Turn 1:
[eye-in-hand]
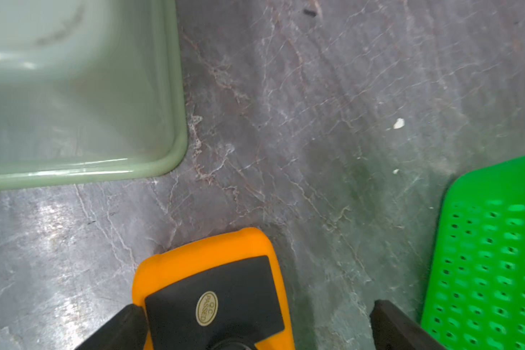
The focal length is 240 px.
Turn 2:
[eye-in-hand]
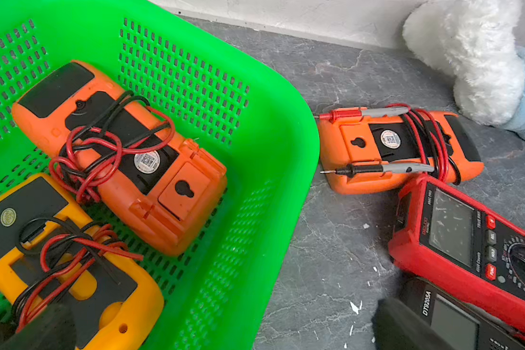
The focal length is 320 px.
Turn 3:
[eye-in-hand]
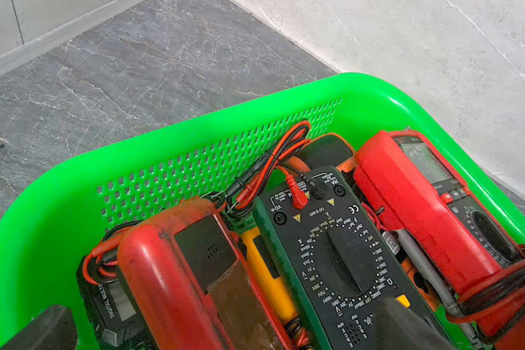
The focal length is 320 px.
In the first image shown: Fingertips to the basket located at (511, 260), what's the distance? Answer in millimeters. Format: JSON {"value_mm": 137}
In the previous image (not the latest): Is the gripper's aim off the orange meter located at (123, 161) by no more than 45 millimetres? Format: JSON {"value": false}
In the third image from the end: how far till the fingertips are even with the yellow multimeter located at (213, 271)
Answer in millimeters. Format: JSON {"value_mm": 16}
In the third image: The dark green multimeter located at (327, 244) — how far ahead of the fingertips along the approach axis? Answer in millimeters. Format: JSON {"value_mm": 112}
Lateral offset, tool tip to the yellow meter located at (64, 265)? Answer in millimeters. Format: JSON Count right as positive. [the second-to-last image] {"right_mm": -100}
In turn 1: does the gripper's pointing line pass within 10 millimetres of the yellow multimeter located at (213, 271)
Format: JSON {"value": false}
